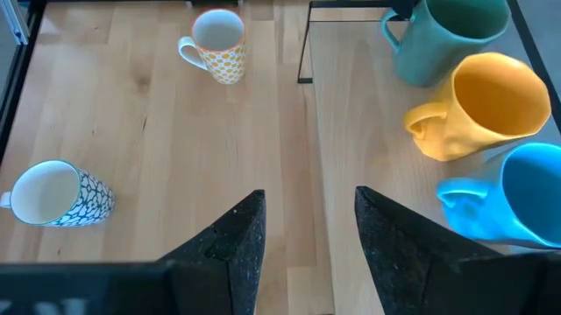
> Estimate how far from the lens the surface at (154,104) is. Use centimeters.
About 51.2 cm.
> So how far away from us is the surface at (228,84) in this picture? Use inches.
About 20.7 in.
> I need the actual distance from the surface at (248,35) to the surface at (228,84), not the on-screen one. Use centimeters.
About 11.9 cm.
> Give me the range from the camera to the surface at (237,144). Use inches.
About 19.3 in.
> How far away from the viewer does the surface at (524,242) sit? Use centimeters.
About 22.9 cm.
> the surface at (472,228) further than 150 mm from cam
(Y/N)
Y.
